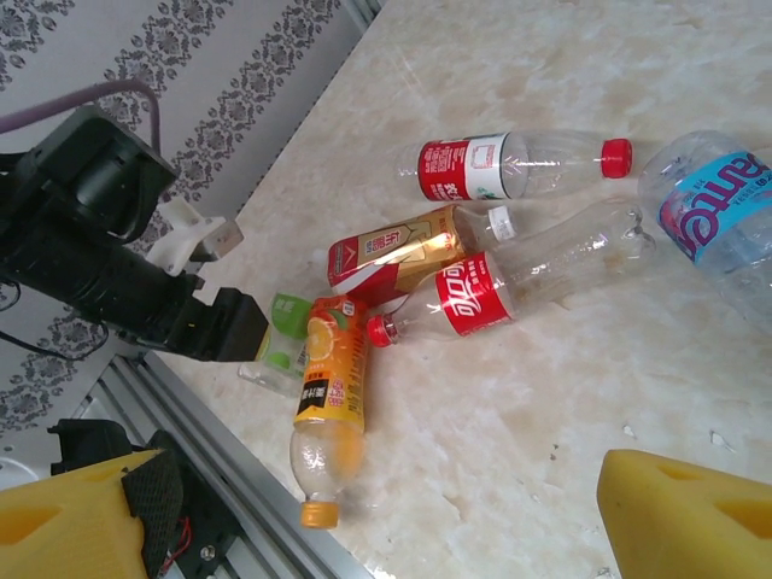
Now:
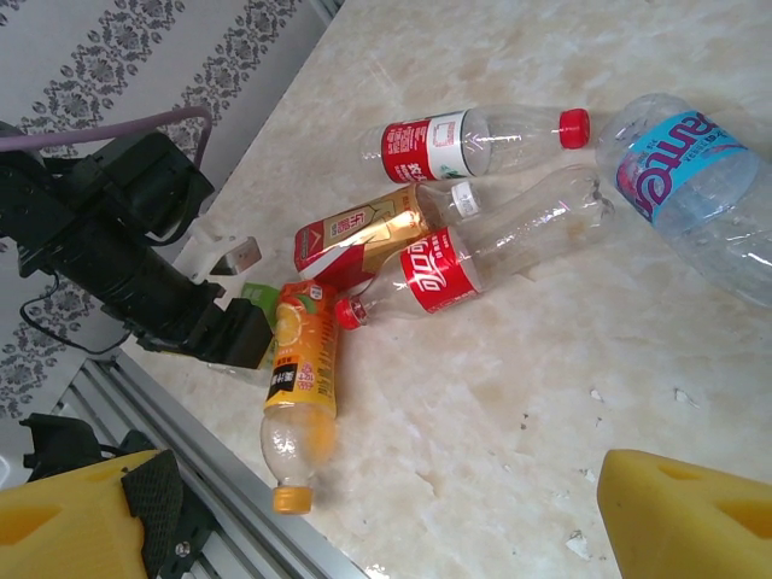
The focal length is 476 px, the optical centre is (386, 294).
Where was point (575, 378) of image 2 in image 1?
[608, 412]
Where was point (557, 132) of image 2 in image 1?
[599, 160]
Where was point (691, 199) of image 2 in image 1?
[738, 243]
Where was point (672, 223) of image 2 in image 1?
[715, 263]
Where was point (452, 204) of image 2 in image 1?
[489, 227]
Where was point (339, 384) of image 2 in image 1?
[367, 400]
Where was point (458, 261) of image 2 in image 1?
[494, 287]
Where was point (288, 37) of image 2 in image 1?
[324, 44]
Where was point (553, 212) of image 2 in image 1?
[592, 245]
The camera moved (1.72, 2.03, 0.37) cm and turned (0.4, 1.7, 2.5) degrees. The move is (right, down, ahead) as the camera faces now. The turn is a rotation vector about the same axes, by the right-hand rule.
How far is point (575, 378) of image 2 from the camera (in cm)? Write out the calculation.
Same point in image 1: (608, 412)
Lens distortion: small
With the camera's turn undone = (608, 412) rotated by (-0.4, -1.7, -2.5) degrees = (596, 405)
Parallax in y = 405 − 378 = 27 px
Pixels from centre = 405 − 294 = 111 px
Depth = (focal length × move down − pixels from centre × move ahead) / parallax = (476 × 2.03 − 111 × 0.37) / 27 = (966.28 − 41.07) / 27 = 925.21 / 27 = 34.3 cm
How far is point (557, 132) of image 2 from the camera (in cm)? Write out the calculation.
Same point in image 1: (599, 160)
Lens distortion: small
With the camera's turn undone = (599, 160) rotated by (-0.4, -1.7, -2.5) degrees = (576, 157)
Parallax in y = 157 − 132 = 25 px
Pixels from centre = 157 − 294 = -137 px
Depth = (focal length × move down − pixels from centre × move ahead) / parallax = (476 × 2.03 − (-137) × 0.37) / 25 = (966.28 − (-50.69)) / 25 = 1016.97 / 25 = 40.7 cm
